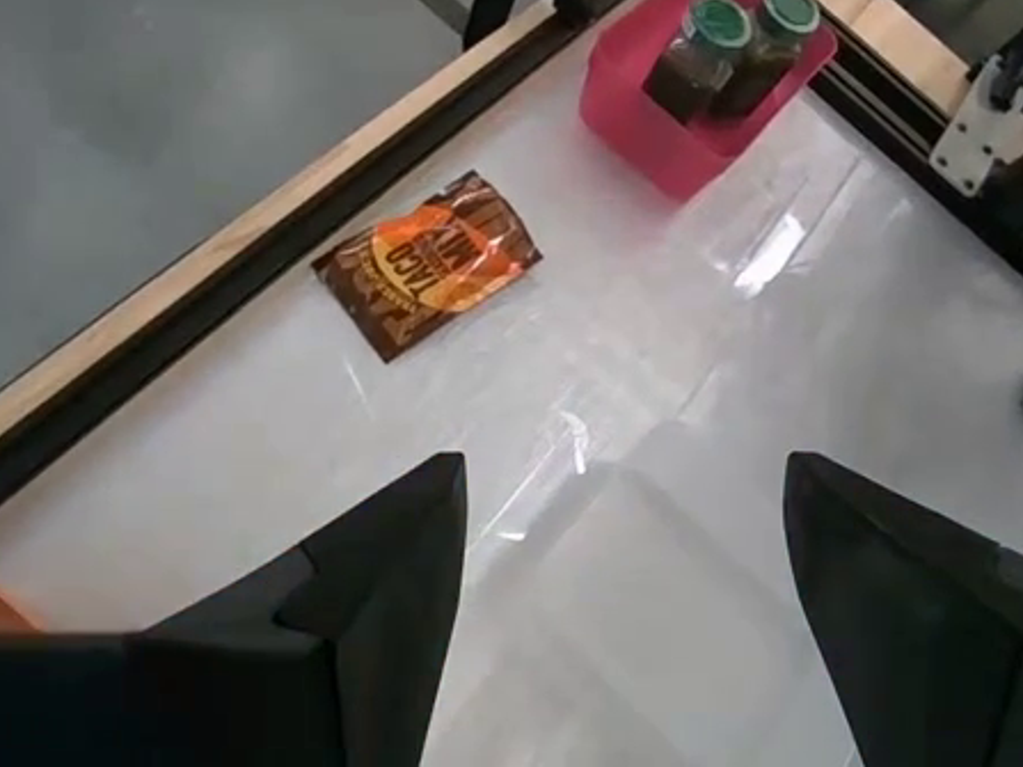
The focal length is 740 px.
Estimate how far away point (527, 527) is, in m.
0.43
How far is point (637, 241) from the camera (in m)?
0.53
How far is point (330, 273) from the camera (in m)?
0.45
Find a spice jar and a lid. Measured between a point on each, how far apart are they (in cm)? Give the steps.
Spice jar: pixel (690, 72), depth: about 49.5 cm
Lid: pixel (715, 24), depth: about 47.4 cm
Offset in the image plane: about 2.6 cm
Depth offset = 49.5 - 47.4 = 2.1 cm
Total distance = sqrt(offset in the image plane^2 + depth offset^2) = sqrt(2.6^2 + 2.1^2) = 3.3 cm
